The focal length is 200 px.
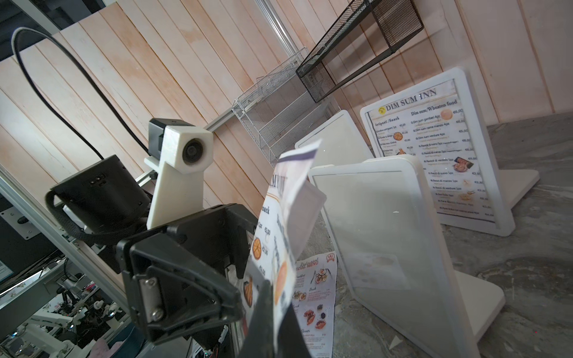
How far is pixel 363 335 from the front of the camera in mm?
286

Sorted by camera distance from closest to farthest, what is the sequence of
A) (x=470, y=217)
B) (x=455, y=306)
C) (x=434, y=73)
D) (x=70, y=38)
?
(x=455, y=306) → (x=470, y=217) → (x=434, y=73) → (x=70, y=38)

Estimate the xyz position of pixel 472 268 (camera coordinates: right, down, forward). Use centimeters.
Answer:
(26.2, 11.3, 26.5)

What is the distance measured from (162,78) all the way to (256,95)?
1.137ft

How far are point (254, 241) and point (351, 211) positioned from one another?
6.67 inches

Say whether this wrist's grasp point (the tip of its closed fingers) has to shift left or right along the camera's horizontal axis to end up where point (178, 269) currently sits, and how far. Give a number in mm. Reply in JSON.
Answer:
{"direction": "left", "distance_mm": 58}

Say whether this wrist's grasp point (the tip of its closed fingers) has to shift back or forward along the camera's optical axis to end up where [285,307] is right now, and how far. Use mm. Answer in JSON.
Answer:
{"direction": "back", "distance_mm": 26}

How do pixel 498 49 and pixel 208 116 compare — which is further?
pixel 208 116

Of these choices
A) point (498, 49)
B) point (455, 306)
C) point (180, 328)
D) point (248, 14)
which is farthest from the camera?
point (248, 14)

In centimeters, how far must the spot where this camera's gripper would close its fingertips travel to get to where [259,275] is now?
1.5

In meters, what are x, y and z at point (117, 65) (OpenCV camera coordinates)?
(-0.528, -0.348, 0.672)

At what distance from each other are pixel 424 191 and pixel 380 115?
0.740 feet

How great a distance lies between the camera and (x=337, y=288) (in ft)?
1.238

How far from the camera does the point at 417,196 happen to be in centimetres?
16.7

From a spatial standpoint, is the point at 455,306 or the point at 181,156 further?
the point at 455,306

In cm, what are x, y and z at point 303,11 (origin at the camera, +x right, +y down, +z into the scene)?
(10.0, -53.4, 69.4)

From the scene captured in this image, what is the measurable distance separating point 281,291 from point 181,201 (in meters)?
0.121

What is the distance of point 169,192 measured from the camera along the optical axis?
0.510 feet

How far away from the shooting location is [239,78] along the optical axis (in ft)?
2.591

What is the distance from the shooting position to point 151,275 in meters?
0.128

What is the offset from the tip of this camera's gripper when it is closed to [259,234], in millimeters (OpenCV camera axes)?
(-10, -18, 26)

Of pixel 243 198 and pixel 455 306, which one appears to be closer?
pixel 455 306

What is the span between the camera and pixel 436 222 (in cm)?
16.8

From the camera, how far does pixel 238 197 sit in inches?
31.21

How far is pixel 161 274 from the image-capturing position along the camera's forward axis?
0.126 metres

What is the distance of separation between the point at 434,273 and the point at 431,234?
0.039 metres

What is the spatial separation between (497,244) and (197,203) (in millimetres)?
384
